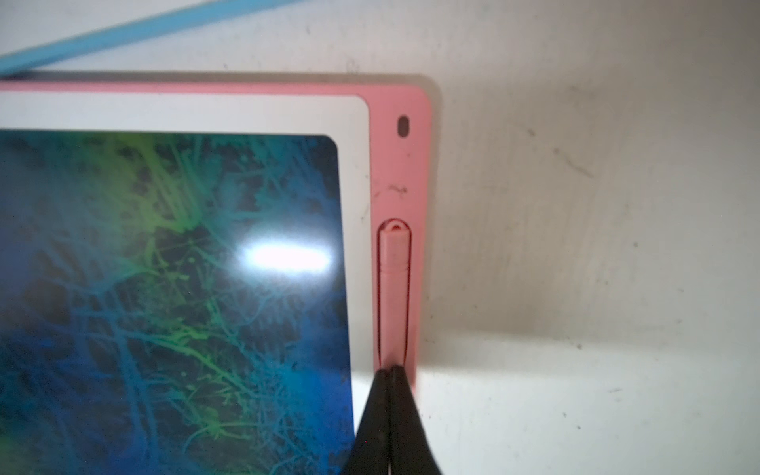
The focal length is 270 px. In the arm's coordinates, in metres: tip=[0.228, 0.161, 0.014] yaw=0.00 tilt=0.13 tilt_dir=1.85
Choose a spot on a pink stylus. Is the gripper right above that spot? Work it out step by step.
Pink stylus: pixel (394, 234)
Spot straight below the gripper: (383, 374)
Offset right in the image: about 0.003 m
Offset up in the image: about 0.053 m
Image right, in the arm's axes = (cos(yaw), sin(yaw)) = (cos(0.00), sin(0.00)) = (1.000, 0.000)
Image up, in the arm's axes = (-sin(yaw), cos(yaw)) = (0.000, 1.000)
Move = offset right * image right + offset up * image up = 0.003 * (1.000, 0.000) + 0.053 * (0.000, 1.000) = (0.003, 0.053) m
New position = tip + move = (0.228, 0.161) + (0.003, 0.053) = (0.231, 0.214) m
Distance to move = sqrt(0.003^2 + 0.053^2) = 0.053 m
Lined up (within 0.02 m)? 0.053 >= 0.02, so no
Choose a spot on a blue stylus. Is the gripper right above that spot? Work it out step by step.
Blue stylus: pixel (191, 17)
Spot straight below the gripper: (383, 374)
Offset right in the image: about -0.044 m
Offset up in the image: about 0.103 m
Image right, in the arm's axes = (cos(yaw), sin(yaw)) = (cos(0.00), sin(0.00)) = (1.000, 0.000)
Image up, in the arm's axes = (-sin(yaw), cos(yaw)) = (0.000, 1.000)
Move = offset right * image right + offset up * image up = -0.044 * (1.000, 0.000) + 0.103 * (0.000, 1.000) = (-0.044, 0.103) m
New position = tip + move = (0.228, 0.161) + (-0.044, 0.103) = (0.184, 0.264) m
Distance to move = sqrt((-0.044)^2 + 0.103^2) = 0.112 m
Lined up (within 0.02 m)? 0.112 >= 0.02, so no
